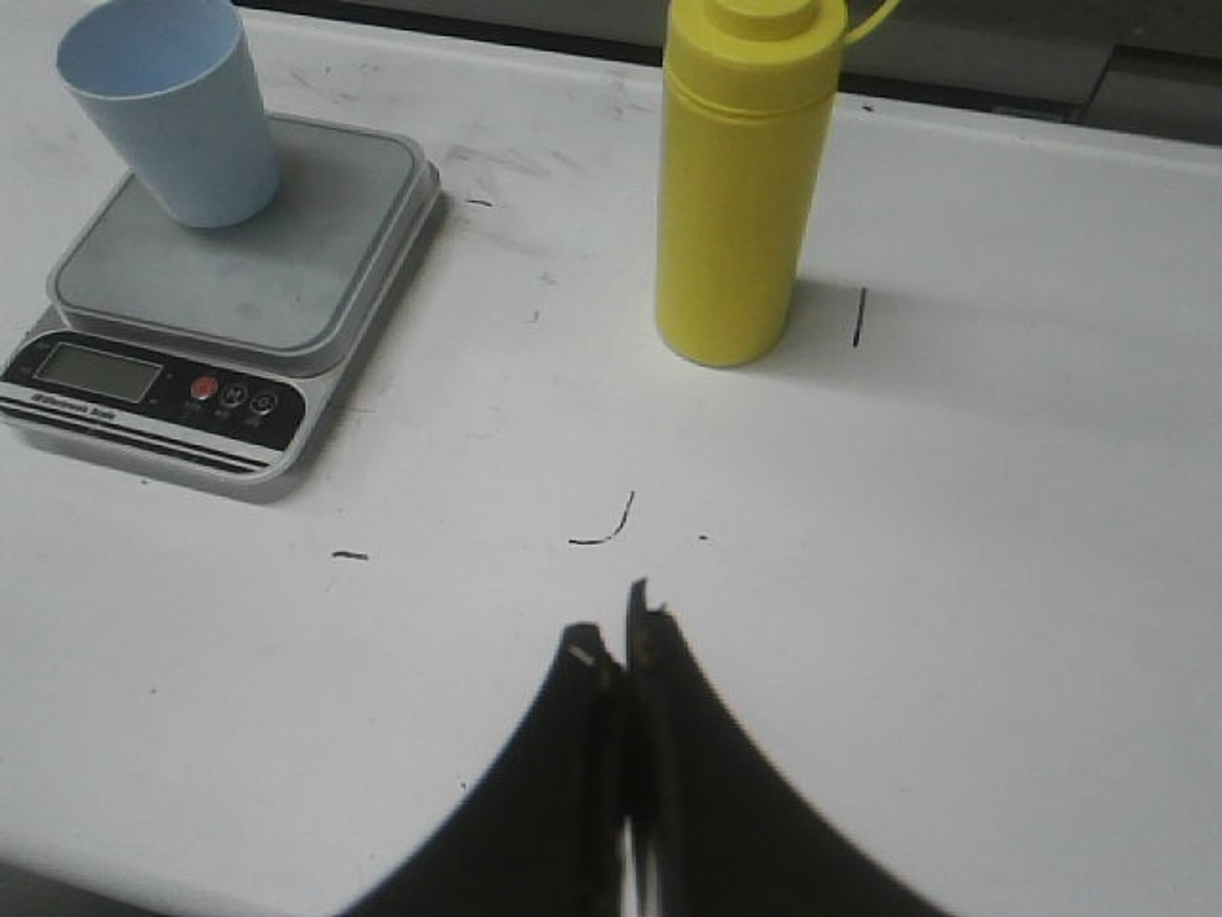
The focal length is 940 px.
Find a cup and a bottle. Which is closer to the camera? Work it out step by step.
Cup: pixel (159, 71), depth ≈ 42.5 cm
Bottle: pixel (753, 65), depth ≈ 30.9 cm
Comparison: 30.9 < 42.5
Answer: bottle
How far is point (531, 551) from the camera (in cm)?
39.4
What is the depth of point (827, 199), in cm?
50.4
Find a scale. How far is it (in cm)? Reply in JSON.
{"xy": [188, 354], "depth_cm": 42.8}
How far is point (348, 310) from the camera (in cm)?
42.0
